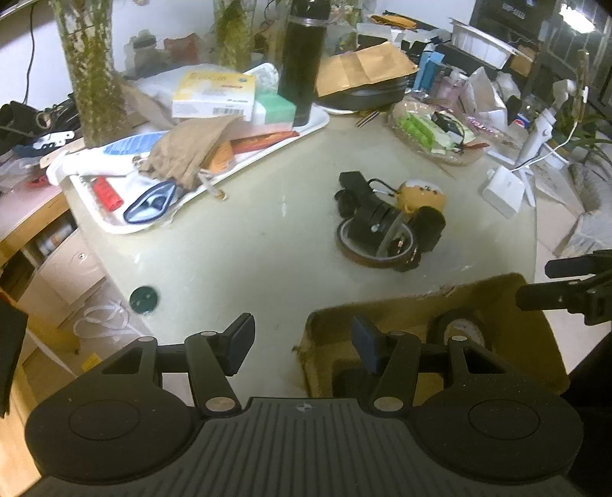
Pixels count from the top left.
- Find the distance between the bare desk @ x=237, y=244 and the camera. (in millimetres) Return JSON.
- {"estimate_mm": 305}
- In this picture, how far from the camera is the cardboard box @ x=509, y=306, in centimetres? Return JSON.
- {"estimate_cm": 24.4}
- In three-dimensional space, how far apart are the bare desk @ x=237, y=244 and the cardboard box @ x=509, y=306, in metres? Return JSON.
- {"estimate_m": 0.308}
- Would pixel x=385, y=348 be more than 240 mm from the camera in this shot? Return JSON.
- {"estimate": false}
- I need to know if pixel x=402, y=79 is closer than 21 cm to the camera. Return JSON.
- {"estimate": false}
